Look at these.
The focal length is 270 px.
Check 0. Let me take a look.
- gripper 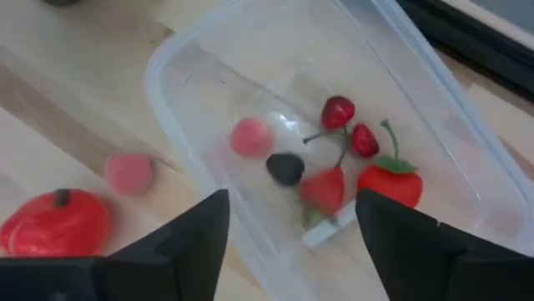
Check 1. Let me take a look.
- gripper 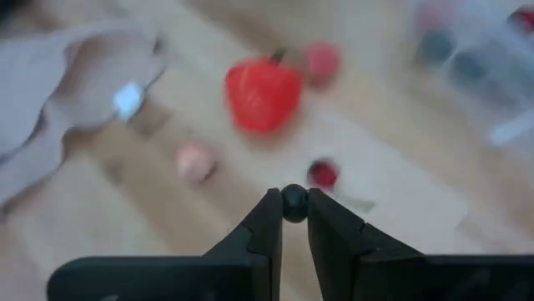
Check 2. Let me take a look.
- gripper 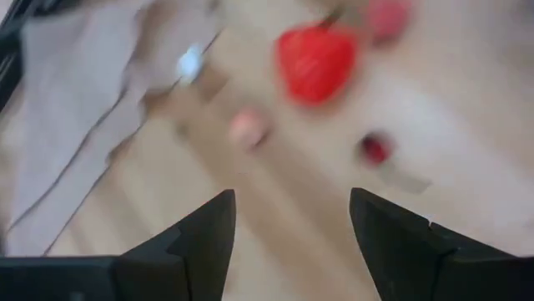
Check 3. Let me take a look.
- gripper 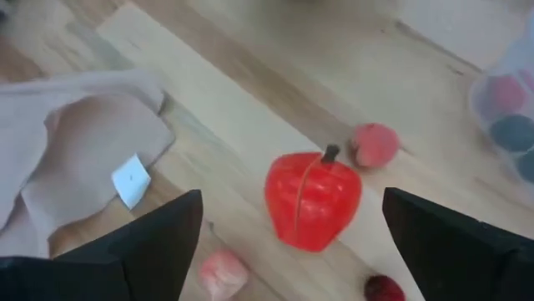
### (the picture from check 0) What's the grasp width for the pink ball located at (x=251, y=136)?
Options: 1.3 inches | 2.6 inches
1.3 inches

